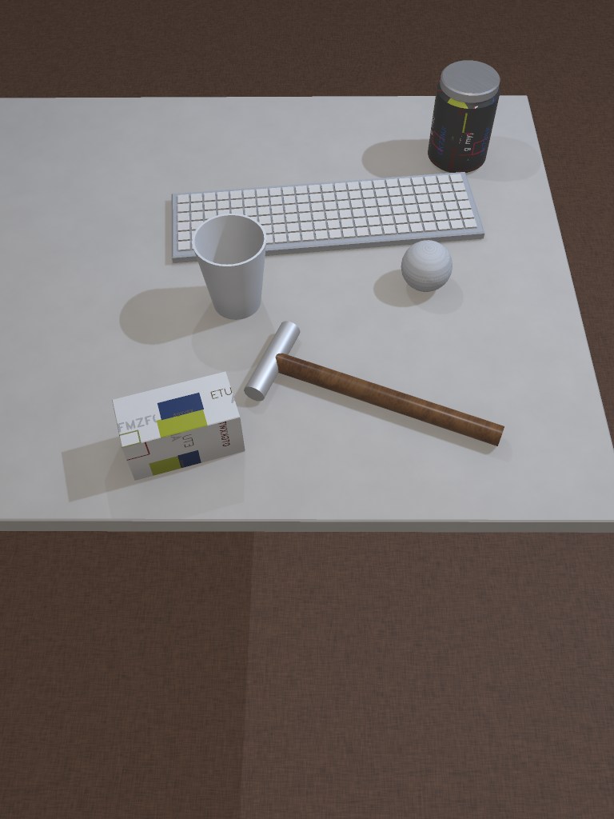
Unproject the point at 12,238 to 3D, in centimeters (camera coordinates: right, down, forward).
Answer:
(-41.8, -24.2, 111.1)

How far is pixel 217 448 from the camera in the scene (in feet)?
2.913

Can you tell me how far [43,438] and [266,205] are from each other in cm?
45.7

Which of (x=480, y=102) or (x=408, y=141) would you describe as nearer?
(x=480, y=102)

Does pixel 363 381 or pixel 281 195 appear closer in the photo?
pixel 363 381

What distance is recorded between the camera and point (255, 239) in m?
0.983

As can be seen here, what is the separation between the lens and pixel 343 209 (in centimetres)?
111.5

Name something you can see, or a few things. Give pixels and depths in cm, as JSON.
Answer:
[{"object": "jar", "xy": [464, 116], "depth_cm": 109.0}, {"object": "ball", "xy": [426, 265], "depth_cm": 99.4}]

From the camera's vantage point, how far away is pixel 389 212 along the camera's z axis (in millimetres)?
1108

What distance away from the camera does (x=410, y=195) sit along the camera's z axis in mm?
1131

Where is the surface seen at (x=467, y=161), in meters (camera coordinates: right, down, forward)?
(0.236, -0.364, 1.153)

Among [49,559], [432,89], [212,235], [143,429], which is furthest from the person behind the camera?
[432,89]

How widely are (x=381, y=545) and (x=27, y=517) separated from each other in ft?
3.273

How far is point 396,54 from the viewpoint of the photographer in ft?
9.067

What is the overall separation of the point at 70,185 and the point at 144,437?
20.77 inches

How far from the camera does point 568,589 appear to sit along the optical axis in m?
1.666

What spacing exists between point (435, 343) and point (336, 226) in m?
0.231

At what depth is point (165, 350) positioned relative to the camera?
3.266ft
